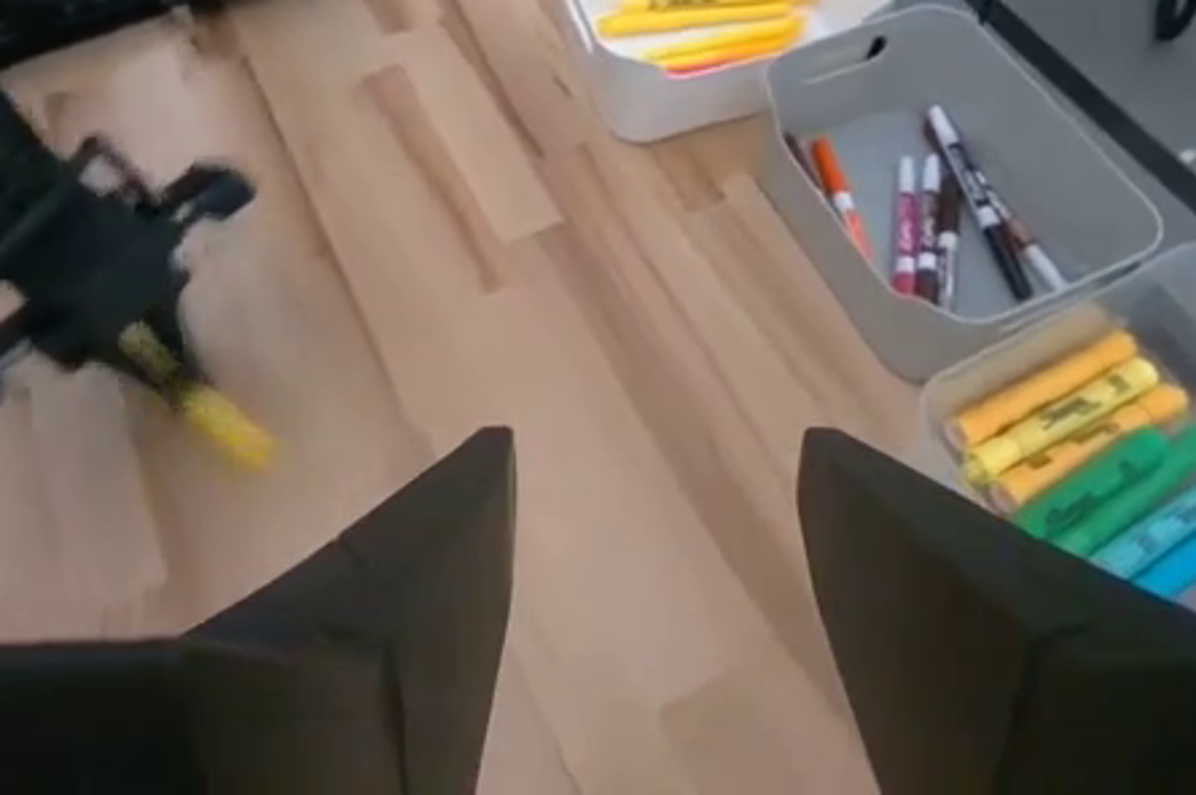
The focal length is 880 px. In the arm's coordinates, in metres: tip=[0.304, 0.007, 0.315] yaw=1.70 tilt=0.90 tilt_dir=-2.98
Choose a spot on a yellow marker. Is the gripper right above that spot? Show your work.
Yellow marker: pixel (1089, 404)
Where the gripper would land: (634, 734)
Error right in the picture: about 0.239 m
Error up in the picture: about 0.155 m
Picture right, in the arm's axes = (cos(yaw), sin(yaw)) = (cos(1.70), sin(1.70)) = (-0.129, 0.992)
Picture up, in the arm's axes = (-sin(yaw), cos(yaw)) = (-0.992, -0.129)
Move = error right * picture right + error up * picture up = 0.239 * (-0.129, 0.992) + 0.155 * (-0.992, -0.129) = (-0.185, 0.217) m
New position = tip + move = (0.304, 0.007) + (-0.185, 0.217) = (0.119, 0.224) m
Distance to move = sqrt((-0.185)^2 + 0.217^2) = 0.285 m
Lined up (within 0.02 m)? 0.285 >= 0.02, so no
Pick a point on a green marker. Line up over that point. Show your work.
Green marker: pixel (1191, 449)
Where the gripper would land: (634, 734)
Error right in the picture: about 0.283 m
Error up in the picture: about 0.129 m
Picture right, in the arm's axes = (cos(yaw), sin(yaw)) = (cos(1.70), sin(1.70)) = (-0.129, 0.992)
Picture up, in the arm's axes = (-sin(yaw), cos(yaw)) = (-0.992, -0.129)
Move = error right * picture right + error up * picture up = 0.283 * (-0.129, 0.992) + 0.129 * (-0.992, -0.129) = (-0.164, 0.264) m
New position = tip + move = (0.304, 0.007) + (-0.164, 0.264) = (0.140, 0.271) m
Distance to move = sqrt((-0.164)^2 + 0.264^2) = 0.311 m
Lined up to begin with (within 0.02 m)? 0.311 >= 0.02, so no
